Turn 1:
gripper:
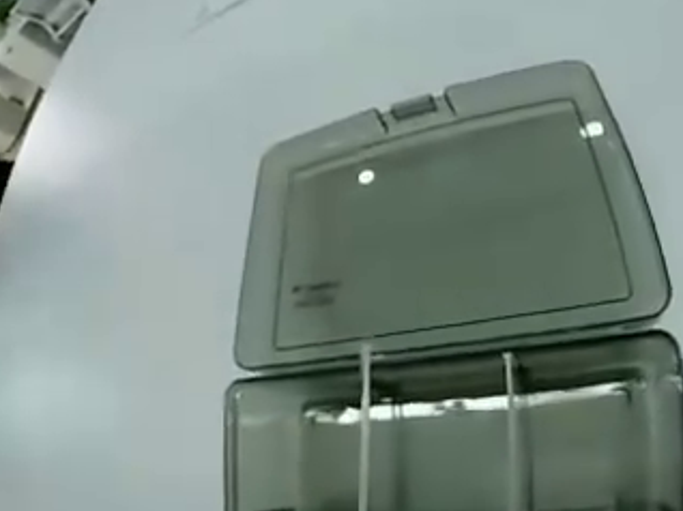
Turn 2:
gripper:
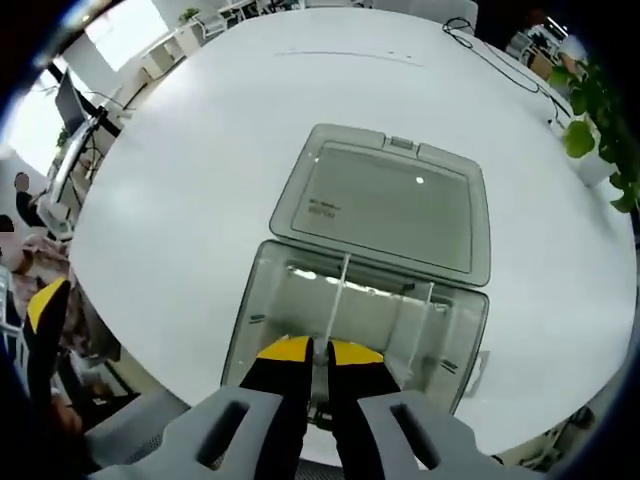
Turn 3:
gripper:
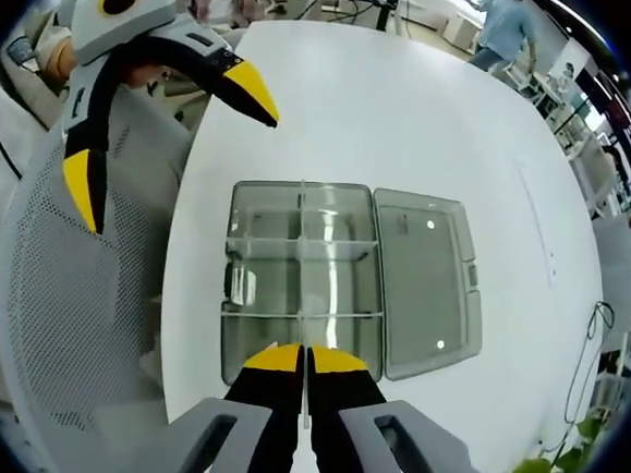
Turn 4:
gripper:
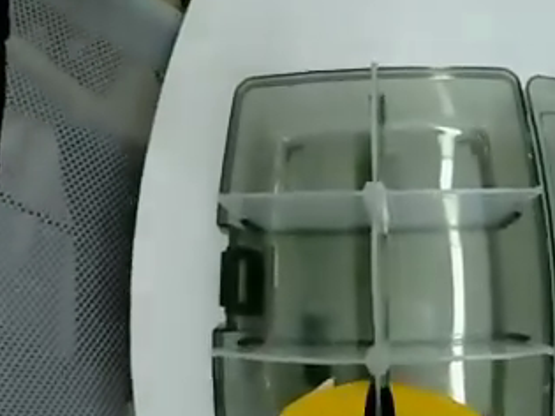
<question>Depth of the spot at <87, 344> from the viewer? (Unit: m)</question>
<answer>0.193</answer>
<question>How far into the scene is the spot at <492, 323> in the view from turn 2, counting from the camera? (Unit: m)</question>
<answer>0.137</answer>
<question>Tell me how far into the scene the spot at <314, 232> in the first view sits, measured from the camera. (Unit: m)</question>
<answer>0.199</answer>
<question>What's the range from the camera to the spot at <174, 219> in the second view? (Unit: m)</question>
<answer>0.203</answer>
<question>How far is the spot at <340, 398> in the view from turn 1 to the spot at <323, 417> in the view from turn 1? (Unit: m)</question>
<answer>0.013</answer>
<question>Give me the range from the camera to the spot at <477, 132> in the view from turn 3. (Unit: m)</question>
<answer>0.323</answer>
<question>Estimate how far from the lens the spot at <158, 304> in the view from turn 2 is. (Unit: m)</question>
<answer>0.178</answer>
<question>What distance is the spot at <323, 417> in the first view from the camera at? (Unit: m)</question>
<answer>0.192</answer>
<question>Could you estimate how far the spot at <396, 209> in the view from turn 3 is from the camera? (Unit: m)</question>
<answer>0.206</answer>
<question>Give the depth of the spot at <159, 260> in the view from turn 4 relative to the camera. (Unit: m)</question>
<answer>0.193</answer>
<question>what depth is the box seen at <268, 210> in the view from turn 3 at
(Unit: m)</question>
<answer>0.222</answer>
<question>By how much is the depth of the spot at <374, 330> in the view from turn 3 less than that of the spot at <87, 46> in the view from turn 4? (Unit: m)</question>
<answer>0.050</answer>
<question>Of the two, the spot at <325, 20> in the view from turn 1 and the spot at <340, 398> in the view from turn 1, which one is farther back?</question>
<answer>spot at <325, 20> in the view from turn 1</answer>
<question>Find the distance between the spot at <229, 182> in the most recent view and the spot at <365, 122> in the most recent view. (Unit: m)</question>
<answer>0.073</answer>
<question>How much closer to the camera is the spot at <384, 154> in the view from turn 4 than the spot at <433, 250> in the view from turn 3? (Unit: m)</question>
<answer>0.030</answer>
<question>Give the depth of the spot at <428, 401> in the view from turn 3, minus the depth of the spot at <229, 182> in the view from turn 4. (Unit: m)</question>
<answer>0.032</answer>
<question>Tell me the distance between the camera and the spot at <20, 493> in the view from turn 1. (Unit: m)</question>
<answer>0.319</answer>
